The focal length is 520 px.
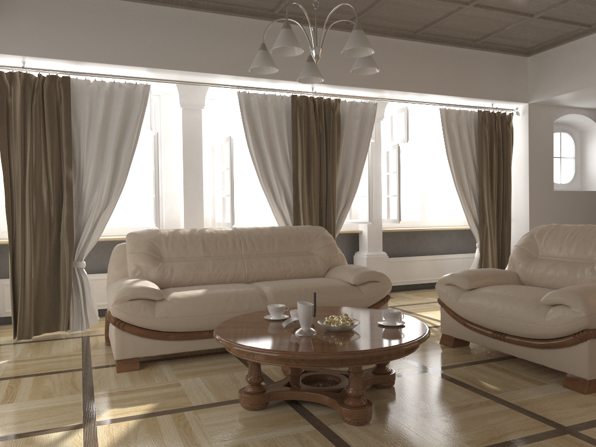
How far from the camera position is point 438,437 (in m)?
2.30

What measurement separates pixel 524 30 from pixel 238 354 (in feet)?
15.7

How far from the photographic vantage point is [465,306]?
360cm

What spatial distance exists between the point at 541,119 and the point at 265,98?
3.51 m

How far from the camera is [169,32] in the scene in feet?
15.0

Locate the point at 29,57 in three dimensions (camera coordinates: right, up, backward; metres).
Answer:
(-2.17, 1.34, -4.17)

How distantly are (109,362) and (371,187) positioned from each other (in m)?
3.38

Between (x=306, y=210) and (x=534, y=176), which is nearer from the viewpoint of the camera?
(x=306, y=210)

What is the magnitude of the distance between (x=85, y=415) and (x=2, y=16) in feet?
10.6

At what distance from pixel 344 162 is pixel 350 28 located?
135 centimetres

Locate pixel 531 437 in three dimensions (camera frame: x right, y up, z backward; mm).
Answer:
(1031, -946, -2276)

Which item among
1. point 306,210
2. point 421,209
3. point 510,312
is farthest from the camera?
point 421,209

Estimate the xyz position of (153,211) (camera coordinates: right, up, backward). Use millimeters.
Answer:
(-1534, 127, -5476)

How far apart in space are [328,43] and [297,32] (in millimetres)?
350

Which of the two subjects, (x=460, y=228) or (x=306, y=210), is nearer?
(x=306, y=210)

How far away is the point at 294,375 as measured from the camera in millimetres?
2947

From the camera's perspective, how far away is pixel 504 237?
6.24m

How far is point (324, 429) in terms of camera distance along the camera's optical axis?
7.86 ft

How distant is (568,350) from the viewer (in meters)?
2.90

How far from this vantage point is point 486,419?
249 centimetres

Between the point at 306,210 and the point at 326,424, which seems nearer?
the point at 326,424

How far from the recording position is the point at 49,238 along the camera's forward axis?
435 centimetres

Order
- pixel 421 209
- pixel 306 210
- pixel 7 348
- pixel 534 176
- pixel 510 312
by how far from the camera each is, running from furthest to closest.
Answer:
pixel 421 209
pixel 534 176
pixel 306 210
pixel 7 348
pixel 510 312
